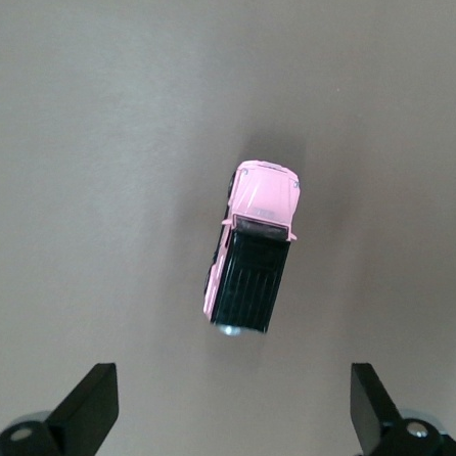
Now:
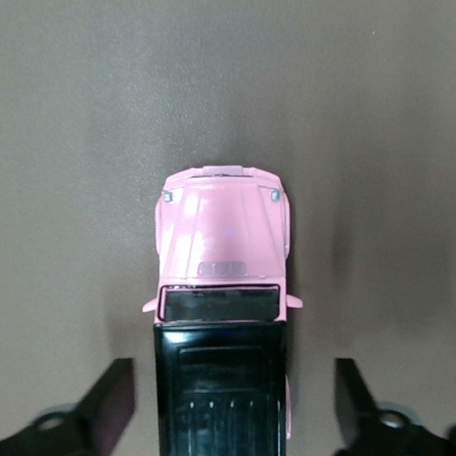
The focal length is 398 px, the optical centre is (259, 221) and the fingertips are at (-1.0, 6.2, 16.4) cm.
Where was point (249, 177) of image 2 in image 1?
[285, 172]
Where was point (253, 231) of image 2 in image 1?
[281, 199]
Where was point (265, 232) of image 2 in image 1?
[287, 201]
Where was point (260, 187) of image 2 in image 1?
[289, 179]
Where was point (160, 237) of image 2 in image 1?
[235, 190]
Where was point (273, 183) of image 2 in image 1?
[295, 178]
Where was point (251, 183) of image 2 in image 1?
[285, 176]
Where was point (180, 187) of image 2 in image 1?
[251, 169]
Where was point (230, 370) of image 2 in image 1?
[262, 257]
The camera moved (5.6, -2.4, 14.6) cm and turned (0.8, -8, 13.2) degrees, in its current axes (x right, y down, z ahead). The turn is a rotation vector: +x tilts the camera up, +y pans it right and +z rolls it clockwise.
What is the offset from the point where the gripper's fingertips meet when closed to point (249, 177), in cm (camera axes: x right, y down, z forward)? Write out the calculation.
In image 1: (285, 172)
Lens distortion: small
Without the rotation = (285, 172) rotated by (-0.8, 8, -13.2) degrees = (330, 166)
Shift in x = 330 - 249 = 81 px
Pixels from centre = 330 - 259 = 71 px
Depth = (focal length · move right - pixels from centre · move ahead) / shift = (398 · 5.6 - 71 · 14.6) / 81 = (2228.8 - 1036.6) / 81 = 1192.2 / 81 = 14.7 cm
Right of the camera = (x - centre x) · depth / focal length = (249 - 259) · 14.7 / 398 = -0.4 cm
Down from the camera = (y - centre y) · depth / focal length = (177 - 221) · 14.7 / 398 = -1.6 cm
Offset = (right, down, depth) - fingertips = (-0.4, -1.6, 14.7) - (-1.0, 6.2, 16.4) = (0.6, -7.8, -1.7) cm
Between the fingers? no
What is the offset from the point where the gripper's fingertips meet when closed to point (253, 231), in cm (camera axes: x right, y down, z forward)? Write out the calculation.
In image 1: (281, 199)
Lens distortion: small
Without the rotation = (281, 199) rotated by (-0.8, 8, -13.2) degrees = (332, 193)
Shift in x = 332 - 253 = 79 px
Pixels from centre = 332 - 259 = 73 px
Depth = (focal length · move right - pixels from centre · move ahead) / shift = (398 · 5.6 - 73 · 14.6) / 79 = (2228.8 - 1065.8) / 79 = 1163 / 79 = 14.7 cm
Right of the camera = (x - centre x) · depth / focal length = (253 - 259) · 14.7 / 398 = -0.2 cm
Down from the camera = (y - centre y) · depth / focal length = (231 - 221) · 14.7 / 398 = 0.4 cm
Offset = (right, down, depth) - fingertips = (-0.2, 0.4, 14.7) - (-1.0, 6.2, 16.4) = (0.8, -5.8, -1.7) cm
Between the fingers? no
